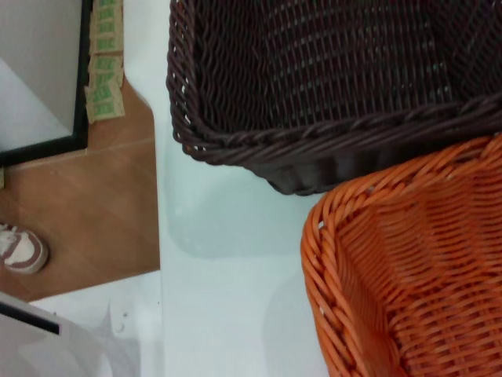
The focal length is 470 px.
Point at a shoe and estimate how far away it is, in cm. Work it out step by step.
Position in the image: (20, 250)
Opposite edges: (24, 228), (24, 273)
Size in the image = 273 − 228 = 45 px
Actual size ≈ 11.3 cm
Depth = focal length × actual size / size in the image = 470 × 11.3 / 45 = 118.0 cm
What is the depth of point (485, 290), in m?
0.298
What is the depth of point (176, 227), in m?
0.360
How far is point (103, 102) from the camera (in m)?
1.379
